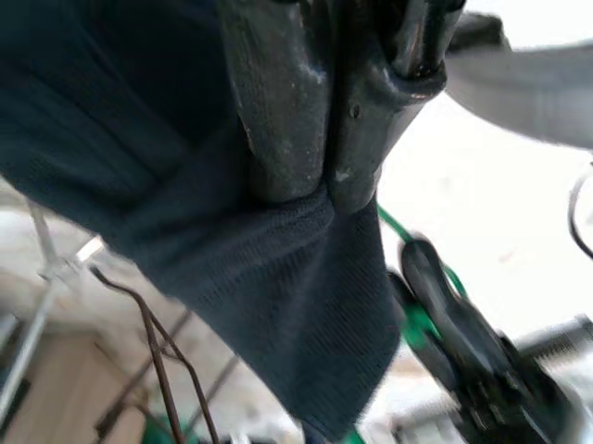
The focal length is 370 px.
From the camera's viewpoint, the farther of the spot at pixel (x=253, y=326) and the spot at pixel (x=303, y=172) is the spot at pixel (x=253, y=326).
The distance between the camera and the spot at pixel (x=343, y=288) comes out to 10.2 centimetres.
The z-distance from the camera to the spot at pixel (x=279, y=276) is 9.0 centimetres.
